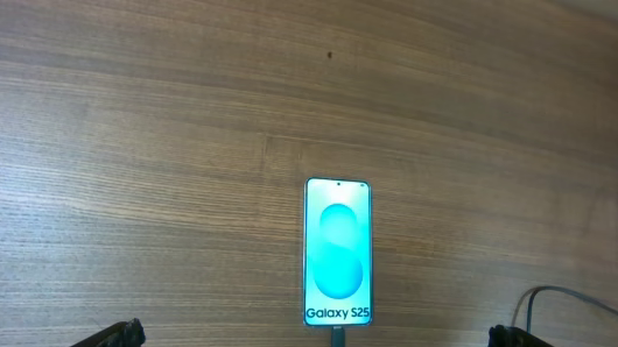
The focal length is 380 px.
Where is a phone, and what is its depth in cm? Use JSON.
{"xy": [338, 267], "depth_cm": 37.5}
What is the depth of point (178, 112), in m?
0.362
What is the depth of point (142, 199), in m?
0.339
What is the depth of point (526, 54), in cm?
51.1
